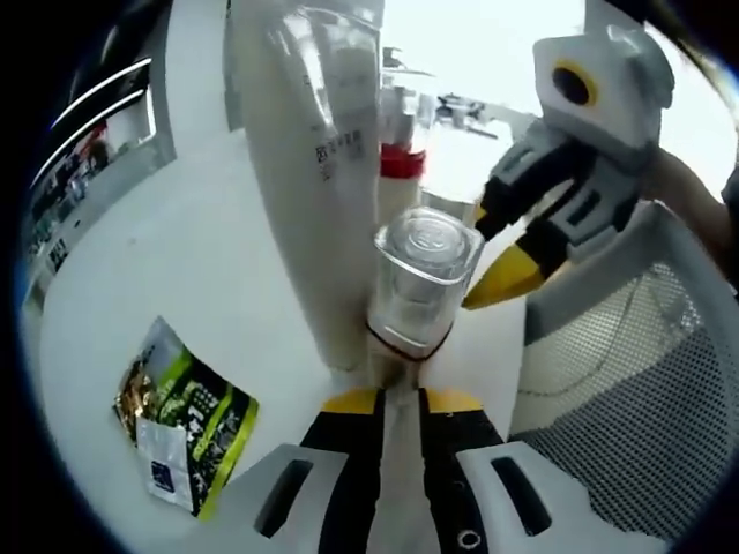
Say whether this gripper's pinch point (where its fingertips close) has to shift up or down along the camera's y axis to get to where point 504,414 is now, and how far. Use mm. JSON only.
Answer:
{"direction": "down", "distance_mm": 40}

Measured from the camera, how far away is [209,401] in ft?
0.402

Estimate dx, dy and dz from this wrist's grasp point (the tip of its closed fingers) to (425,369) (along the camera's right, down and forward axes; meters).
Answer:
(0.024, 0.009, 0.038)

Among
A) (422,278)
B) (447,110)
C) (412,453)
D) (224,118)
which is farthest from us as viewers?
(224,118)

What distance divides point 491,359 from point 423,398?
0.323ft

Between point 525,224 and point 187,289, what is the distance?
1.401 ft

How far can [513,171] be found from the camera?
12.6cm

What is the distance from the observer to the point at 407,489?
10.6 centimetres

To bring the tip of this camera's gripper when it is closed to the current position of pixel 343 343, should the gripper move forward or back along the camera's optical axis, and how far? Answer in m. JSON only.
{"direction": "back", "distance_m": 0.021}

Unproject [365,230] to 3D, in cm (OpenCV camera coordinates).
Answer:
(-0.9, -1.7, 7.6)

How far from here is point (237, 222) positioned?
0.264 metres

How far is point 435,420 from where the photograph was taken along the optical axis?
0.246 feet

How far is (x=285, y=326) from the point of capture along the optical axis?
175 millimetres

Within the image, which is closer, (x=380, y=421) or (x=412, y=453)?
(x=380, y=421)

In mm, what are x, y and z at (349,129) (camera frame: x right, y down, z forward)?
(-12, -40, 53)

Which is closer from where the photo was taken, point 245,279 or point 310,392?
point 310,392

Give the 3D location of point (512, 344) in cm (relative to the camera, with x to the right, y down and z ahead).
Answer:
(9.6, 4.9, 17.9)

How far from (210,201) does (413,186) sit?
387 mm

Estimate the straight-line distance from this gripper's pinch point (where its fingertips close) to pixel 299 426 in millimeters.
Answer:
69

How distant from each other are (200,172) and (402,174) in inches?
24.23

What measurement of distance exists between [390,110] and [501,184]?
84mm

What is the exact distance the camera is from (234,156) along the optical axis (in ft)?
1.521

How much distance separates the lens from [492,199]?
13.2 cm

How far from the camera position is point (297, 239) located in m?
0.058

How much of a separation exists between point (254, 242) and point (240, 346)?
129 millimetres

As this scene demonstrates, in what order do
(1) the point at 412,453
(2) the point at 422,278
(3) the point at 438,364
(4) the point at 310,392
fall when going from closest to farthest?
(2) the point at 422,278 < (1) the point at 412,453 < (4) the point at 310,392 < (3) the point at 438,364

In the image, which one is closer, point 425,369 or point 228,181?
point 425,369
